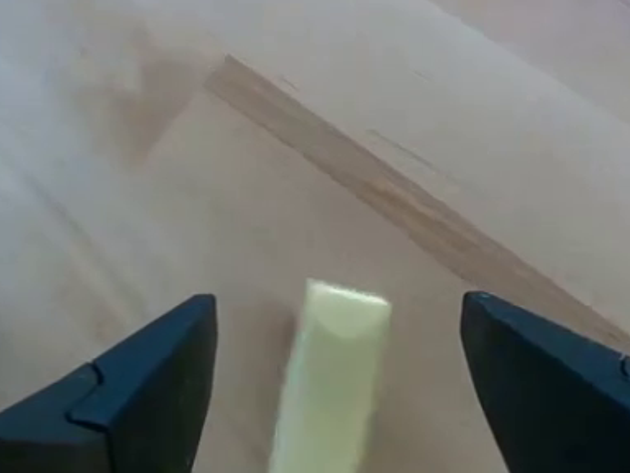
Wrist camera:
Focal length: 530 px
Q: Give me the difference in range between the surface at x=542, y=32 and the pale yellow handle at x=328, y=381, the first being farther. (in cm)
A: 2.2
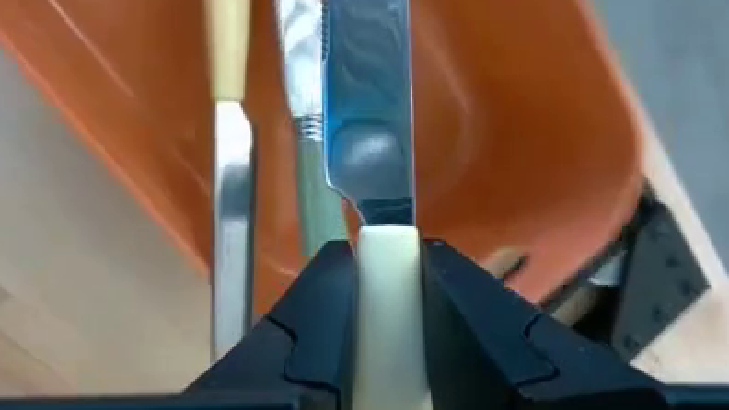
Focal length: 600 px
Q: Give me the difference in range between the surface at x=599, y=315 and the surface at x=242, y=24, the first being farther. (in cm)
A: 12.0
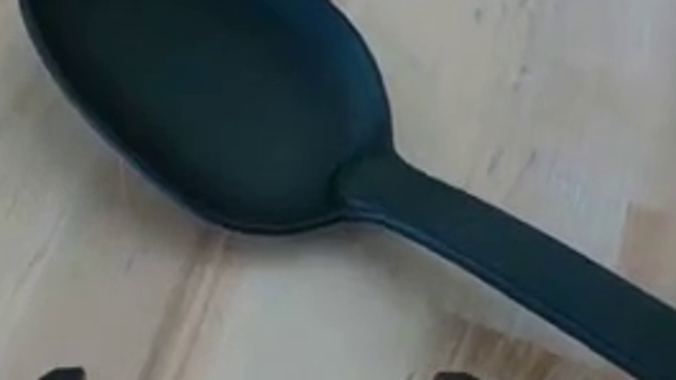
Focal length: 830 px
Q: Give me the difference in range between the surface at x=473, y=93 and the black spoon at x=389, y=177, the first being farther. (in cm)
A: 3.6
